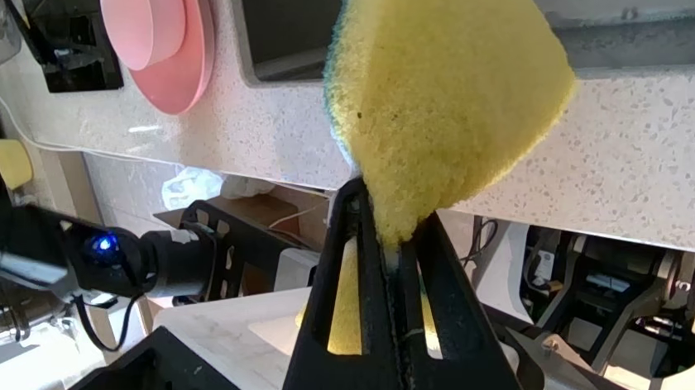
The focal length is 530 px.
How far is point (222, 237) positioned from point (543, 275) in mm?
719

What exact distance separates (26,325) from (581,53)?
4.206ft

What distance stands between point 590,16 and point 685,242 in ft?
0.86

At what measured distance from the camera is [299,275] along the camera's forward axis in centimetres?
58.3

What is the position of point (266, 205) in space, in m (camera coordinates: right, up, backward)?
(-0.292, -0.037, -1.896)

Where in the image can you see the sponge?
(446, 68)

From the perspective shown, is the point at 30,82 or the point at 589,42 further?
the point at 30,82

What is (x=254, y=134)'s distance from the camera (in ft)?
1.85

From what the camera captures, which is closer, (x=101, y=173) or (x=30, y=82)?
(x=30, y=82)

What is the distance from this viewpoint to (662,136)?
301 mm

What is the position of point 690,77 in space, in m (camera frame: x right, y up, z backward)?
(0.178, 0.061, -0.284)

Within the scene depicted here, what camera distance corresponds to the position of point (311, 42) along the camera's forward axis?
1.988ft

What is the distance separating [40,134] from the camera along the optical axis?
1071mm

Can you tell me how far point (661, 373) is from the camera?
1.00 meters

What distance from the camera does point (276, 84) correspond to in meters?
0.52

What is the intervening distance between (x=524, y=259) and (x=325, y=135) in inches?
30.57

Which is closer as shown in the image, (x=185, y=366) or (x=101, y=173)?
(x=185, y=366)

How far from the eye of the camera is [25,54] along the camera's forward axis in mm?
994
